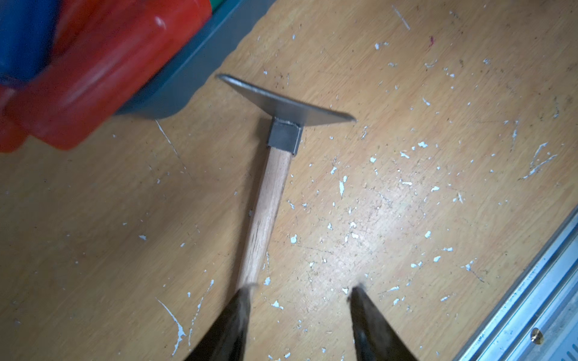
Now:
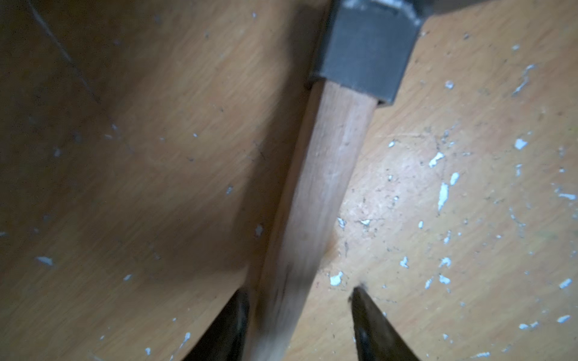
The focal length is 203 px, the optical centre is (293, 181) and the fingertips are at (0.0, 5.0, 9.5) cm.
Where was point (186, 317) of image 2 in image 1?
[212, 269]
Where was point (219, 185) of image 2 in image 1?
[230, 191]
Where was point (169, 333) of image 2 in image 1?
[202, 280]
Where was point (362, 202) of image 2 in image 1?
[301, 194]
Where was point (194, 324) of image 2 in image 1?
[216, 273]
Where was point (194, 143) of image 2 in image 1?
[219, 172]
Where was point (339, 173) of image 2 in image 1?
[278, 180]
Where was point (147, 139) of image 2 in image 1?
[198, 172]
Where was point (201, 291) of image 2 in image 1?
[220, 251]
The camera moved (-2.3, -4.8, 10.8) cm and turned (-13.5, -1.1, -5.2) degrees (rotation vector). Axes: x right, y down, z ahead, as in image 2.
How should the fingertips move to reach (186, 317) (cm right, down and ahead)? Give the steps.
Same point in image 1: (212, 269)
Lens distortion: small
With the camera's turn undone = (212, 269) rotated by (13.5, 1.1, 5.2) degrees = (217, 209)
Parallax in y = 209 − 317 = -108 px
Pixels from centre = 209 − 181 = 28 px
Depth = (focal length × move down − pixels from centre × move ahead) / parallax = (203 × (-4.8) − 28 × 10.8) / (-108) = (-974.4 − 302.4) / (-108) = -1276.8 / (-108) = 11.8 cm
Right of the camera ≈ -6.2 cm
Down from the camera ≈ 7.4 cm
Offset = (right, down, depth) − fingertips = (-6.2, 7.4, 11.8) − (0.0, 5.0, 9.5) = (-6.2, 2.4, 2.3) cm
Between the fingers? no
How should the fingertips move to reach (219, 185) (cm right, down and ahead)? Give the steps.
Same point in image 1: (230, 191)
Lens distortion: small
With the camera's turn undone = (230, 191) rotated by (13.5, 1.1, 5.2) degrees = (235, 137)
Parallax in y = 137 − 185 = -48 px
Pixels from centre = 137 − 181 = -44 px
Depth = (focal length × move down − pixels from centre × move ahead) / parallax = (203 × (-4.8) − (-44) × 10.8) / (-48) = (-974.4 − (-475.2)) / (-48) = -499.2 / (-48) = 10.4 cm
Right of the camera = (x − centre x) × depth / focal length = (219 − 293) × 10.4 / 203 = -3.8 cm
Down from the camera = (y − centre y) × depth / focal length = (185 − 181) × 10.4 / 203 = 0.2 cm
Offset = (right, down, depth) − fingertips = (-3.8, 0.2, 10.4) − (0.0, 5.0, 9.5) = (-3.8, -4.8, 0.9) cm
Between the fingers? no
